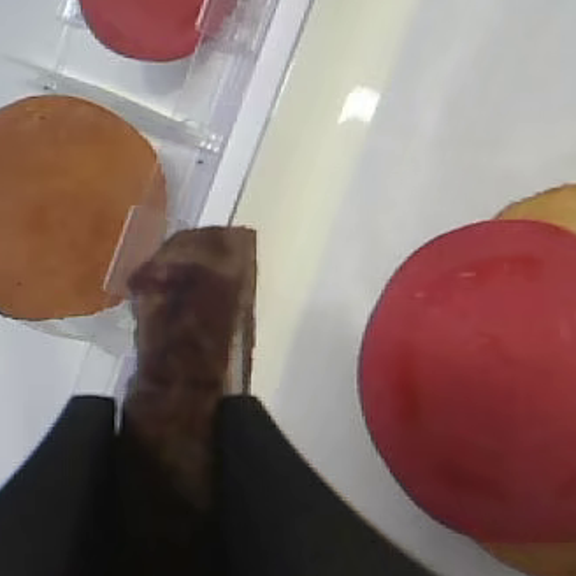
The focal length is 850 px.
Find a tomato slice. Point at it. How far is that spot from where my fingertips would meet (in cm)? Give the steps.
Where the fingertips would meet: pixel (168, 439), depth: about 12.2 cm
Tomato slice: pixel (524, 378), depth: about 21.1 cm
Ahead = object depth - fingertip depth = 21.1 - 12.2 = 8.9 cm
Right of the fingertips: about 8.7 cm
Down from the fingertips: about 0.3 cm
Total distance = sqrt(ahead^2 + right^2 + down^2) = sqrt(8.9^2 + 8.7^2 + 0.3^2) = 12.4 cm
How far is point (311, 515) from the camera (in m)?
0.084
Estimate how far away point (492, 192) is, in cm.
25.7
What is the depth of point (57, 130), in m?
0.335
